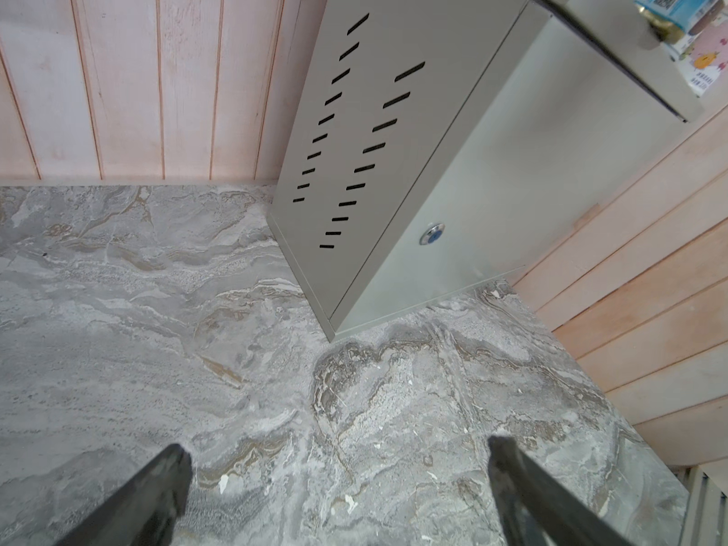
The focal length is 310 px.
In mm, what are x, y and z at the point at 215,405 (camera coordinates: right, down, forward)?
(-144, 119, 279)

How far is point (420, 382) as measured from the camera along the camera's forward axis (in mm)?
409

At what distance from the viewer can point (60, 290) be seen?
0.905 feet

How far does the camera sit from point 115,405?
243mm

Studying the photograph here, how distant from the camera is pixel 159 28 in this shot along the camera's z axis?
338 millimetres

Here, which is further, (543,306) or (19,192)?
(543,306)

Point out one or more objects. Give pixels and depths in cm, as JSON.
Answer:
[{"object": "counter", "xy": [475, 189], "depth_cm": 28.2}]

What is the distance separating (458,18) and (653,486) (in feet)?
2.122

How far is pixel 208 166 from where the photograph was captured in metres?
0.480

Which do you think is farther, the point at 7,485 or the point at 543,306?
the point at 543,306

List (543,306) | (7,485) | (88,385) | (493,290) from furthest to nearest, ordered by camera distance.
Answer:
(543,306) > (493,290) > (88,385) > (7,485)

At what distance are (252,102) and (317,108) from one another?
188mm

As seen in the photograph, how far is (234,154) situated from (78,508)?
17.77 inches

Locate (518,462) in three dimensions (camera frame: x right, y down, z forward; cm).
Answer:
(3.9, 4.6, 8.2)

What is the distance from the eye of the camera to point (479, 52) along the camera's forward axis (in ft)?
0.658

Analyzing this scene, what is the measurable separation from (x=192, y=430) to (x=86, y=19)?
403 mm

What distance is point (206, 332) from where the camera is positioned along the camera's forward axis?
31.8 centimetres

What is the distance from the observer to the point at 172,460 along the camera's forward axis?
3.12 inches
